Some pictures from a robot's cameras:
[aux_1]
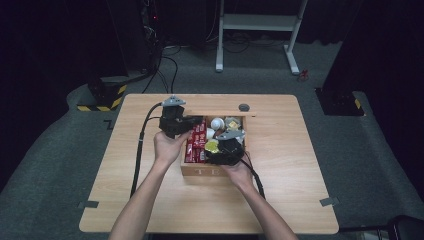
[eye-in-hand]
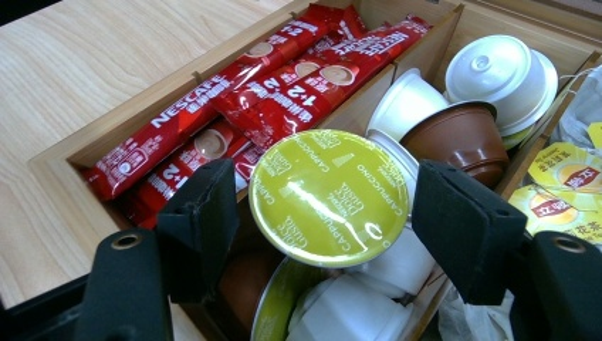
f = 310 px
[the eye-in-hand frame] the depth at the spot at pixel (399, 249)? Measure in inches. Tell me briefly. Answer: Somewhere near 4.8 inches.
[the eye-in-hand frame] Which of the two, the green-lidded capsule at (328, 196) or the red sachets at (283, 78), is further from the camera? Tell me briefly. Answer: The red sachets is further away.
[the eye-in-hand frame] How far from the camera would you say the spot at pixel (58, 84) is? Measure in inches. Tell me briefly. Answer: Somewhere near 10.5 inches.
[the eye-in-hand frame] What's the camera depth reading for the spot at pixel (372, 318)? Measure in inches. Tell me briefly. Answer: Maybe 4.0 inches.
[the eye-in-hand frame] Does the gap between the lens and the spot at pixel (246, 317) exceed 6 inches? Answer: No.
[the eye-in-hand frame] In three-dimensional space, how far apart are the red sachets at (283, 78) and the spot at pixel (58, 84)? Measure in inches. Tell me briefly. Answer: My estimate is 9.4 inches.
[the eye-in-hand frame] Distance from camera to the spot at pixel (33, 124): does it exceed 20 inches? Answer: No.
